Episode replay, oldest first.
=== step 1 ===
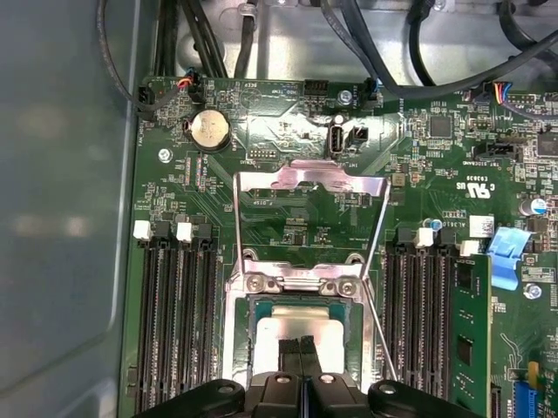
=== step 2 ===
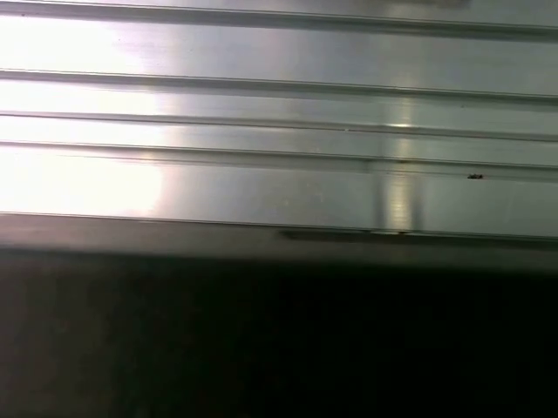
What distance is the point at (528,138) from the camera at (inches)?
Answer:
The depth of the point at (528,138) is 7.9 inches.
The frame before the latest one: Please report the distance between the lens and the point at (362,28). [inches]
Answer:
Seen from the camera, the point at (362,28) lies at a depth of 5.3 inches.
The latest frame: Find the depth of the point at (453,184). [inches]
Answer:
The image puts the point at (453,184) at a depth of 8.2 inches.
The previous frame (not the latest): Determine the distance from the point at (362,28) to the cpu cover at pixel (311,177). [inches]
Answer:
The straight-line distance between the point at (362,28) and the cpu cover at pixel (311,177) is 2.7 inches.
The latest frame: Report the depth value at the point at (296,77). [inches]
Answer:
From where the picture was taken, the point at (296,77) is about 7.7 inches away.
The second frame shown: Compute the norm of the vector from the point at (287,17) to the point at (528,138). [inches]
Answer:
The distance of the point at (287,17) from the point at (528,138) is about 6.2 inches.
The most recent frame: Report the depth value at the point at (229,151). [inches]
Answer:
The camera's distance to the point at (229,151) comes out to 7.9 inches.
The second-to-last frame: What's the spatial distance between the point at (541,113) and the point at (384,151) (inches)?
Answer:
Measured point to point, the point at (541,113) and the point at (384,151) are 3.5 inches apart.
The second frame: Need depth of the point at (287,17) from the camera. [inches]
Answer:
The depth of the point at (287,17) is 7.6 inches.
